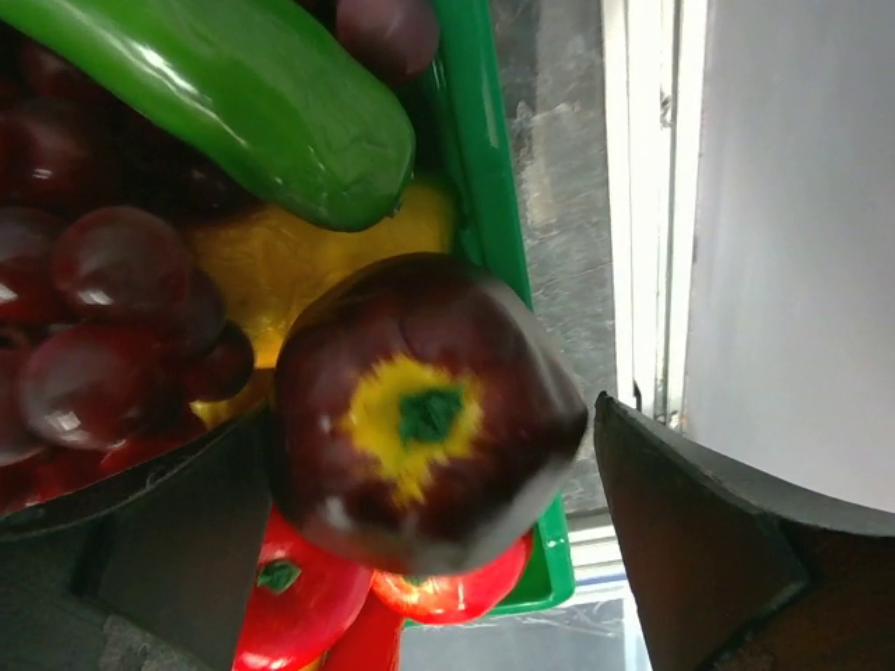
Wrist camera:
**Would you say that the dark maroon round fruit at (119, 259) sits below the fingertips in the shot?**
No.

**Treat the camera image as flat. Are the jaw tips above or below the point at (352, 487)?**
In the camera image, the jaw tips are above the point at (352, 487).

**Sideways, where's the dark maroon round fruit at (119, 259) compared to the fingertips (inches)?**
That's 2.0 in left.

